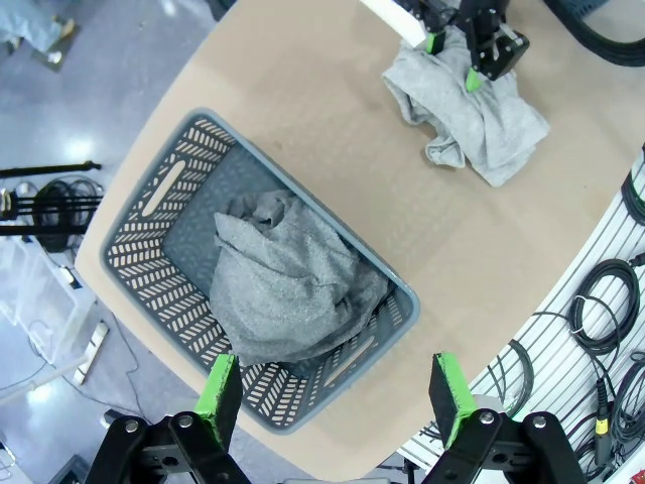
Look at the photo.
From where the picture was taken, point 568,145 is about 0.399 m away.
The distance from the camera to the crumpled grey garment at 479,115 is 0.361 m.
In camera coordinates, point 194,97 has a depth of 0.465 m.
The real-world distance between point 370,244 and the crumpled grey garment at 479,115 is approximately 0.204 m.
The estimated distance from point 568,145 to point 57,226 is 1.672 m.
